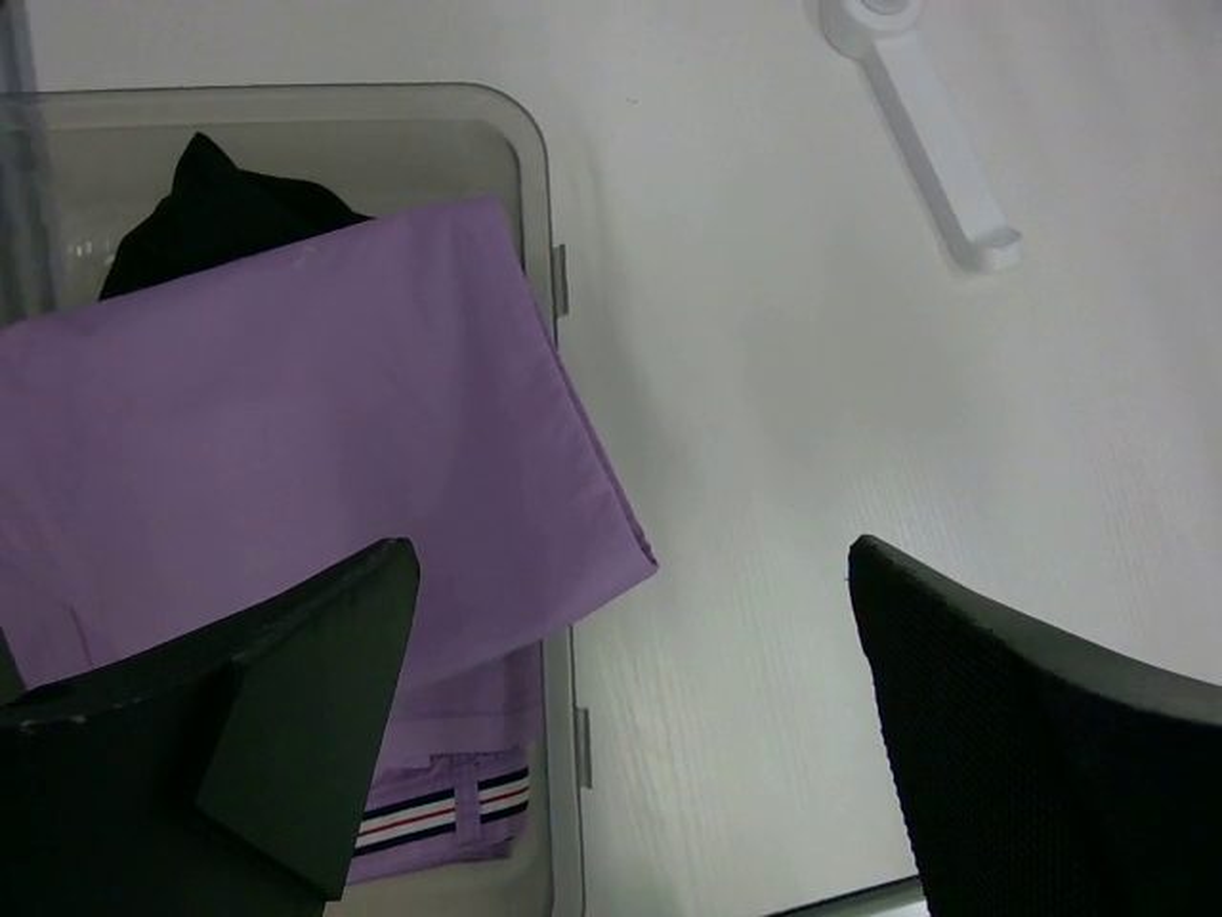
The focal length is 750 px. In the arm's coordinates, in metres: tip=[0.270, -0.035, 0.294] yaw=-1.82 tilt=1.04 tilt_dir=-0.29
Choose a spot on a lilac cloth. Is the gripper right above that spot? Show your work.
Lilac cloth: at (218, 430)
Where the gripper would land: (605, 573)
Offset right in the picture ≈ -0.175 m
Offset up in the picture ≈ 0.064 m
Picture right, in the arm's axes = (cos(yaw), sin(yaw)) = (cos(-1.82), sin(-1.82)) = (-0.247, -0.969)
Picture up, in the arm's axes = (-sin(yaw), cos(yaw)) = (0.969, -0.247)
Move = offset right × picture right + offset up × picture up = -0.175 × (-0.247, -0.969) + 0.064 × (0.969, -0.247) = (0.105, 0.154) m
Target = tip + move = (0.270, -0.035) + (0.105, 0.154) = (0.375, 0.119) m
Length of the move = √(0.105² + 0.154²) = 0.186 m
Lined up (within 0.02 m)? 0.186 ≥ 0.02, so no
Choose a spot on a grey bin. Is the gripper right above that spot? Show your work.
Grey bin: at (396, 148)
Where the gripper would land: (605, 573)
Offset right in the picture ≈ -0.108 m
Offset up in the picture ≈ 0.218 m
Picture right, in the arm's axes = (cos(yaw), sin(yaw)) = (cos(-1.82), sin(-1.82)) = (-0.247, -0.969)
Picture up, in the arm's axes = (-sin(yaw), cos(yaw)) = (0.969, -0.247)
Move = offset right × picture right + offset up × picture up = -0.108 × (-0.247, -0.969) + 0.218 × (0.969, -0.247) = (0.238, 0.051) m
Target = tip + move = (0.270, -0.035) + (0.238, 0.051) = (0.508, 0.016) m
Length of the move = √(0.238² + 0.051²) = 0.243 m
Lined up (within 0.02 m)? 0.243 ≥ 0.02, so no
